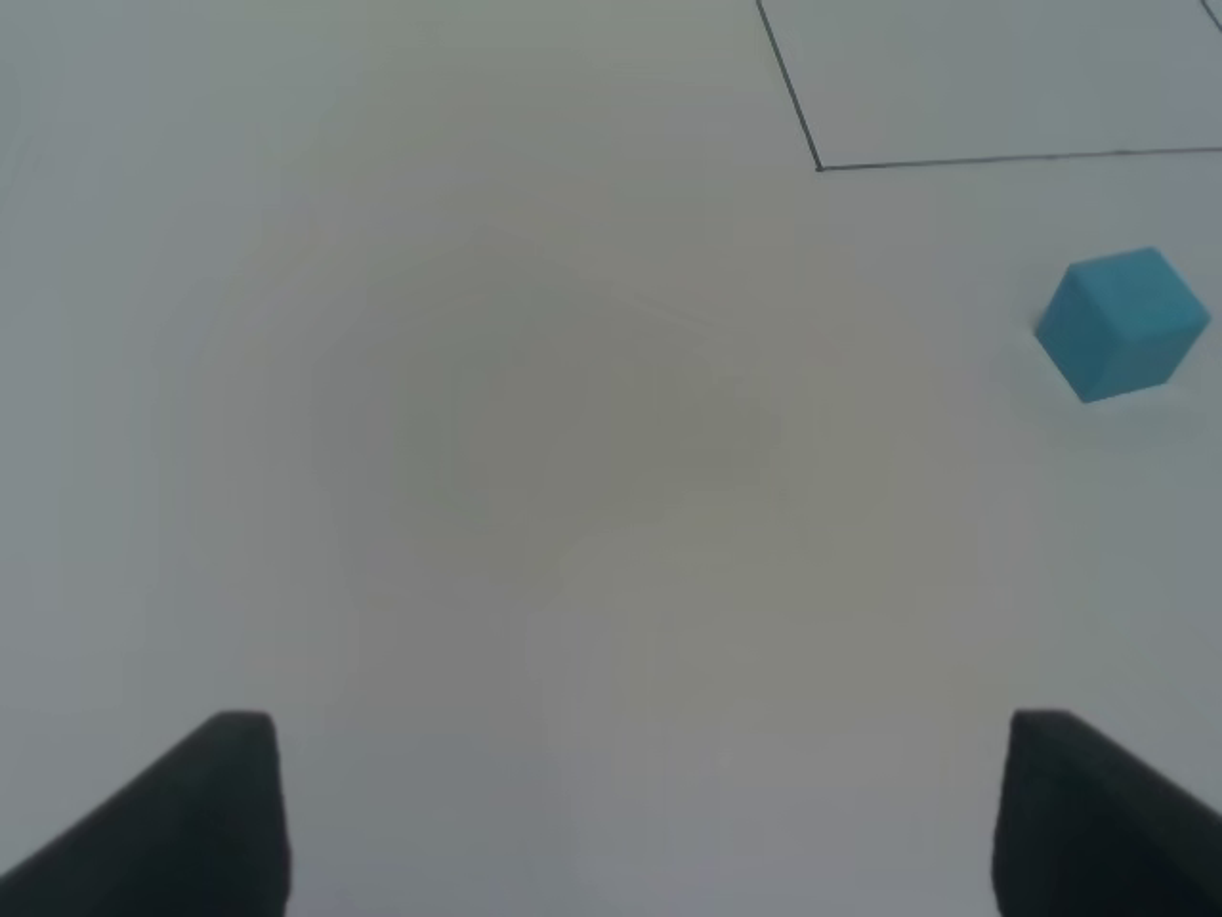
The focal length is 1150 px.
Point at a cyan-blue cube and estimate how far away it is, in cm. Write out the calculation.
Pixel: (1121, 323)
Edges: (1077, 264), (1163, 381)
Apparent size = √((1163 − 1077)² + (381 − 264)²) = 145 px
Physical size ≈ 5.8 cm
Distance = focal length × physical size ÷ apparent size = 1150 × 5.8 ÷ 145 = 46.0 cm
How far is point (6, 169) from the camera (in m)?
0.49
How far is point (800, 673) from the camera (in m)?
0.37
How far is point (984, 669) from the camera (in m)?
0.38
